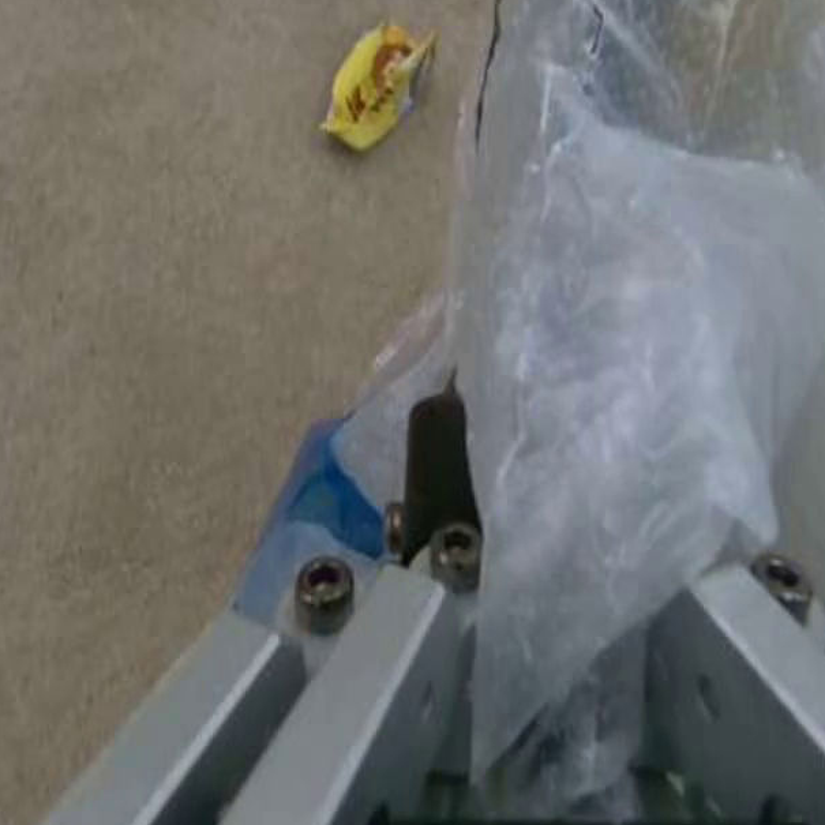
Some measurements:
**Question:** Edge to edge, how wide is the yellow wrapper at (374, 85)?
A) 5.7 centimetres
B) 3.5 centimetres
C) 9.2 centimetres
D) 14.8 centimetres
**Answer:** A) 5.7 centimetres

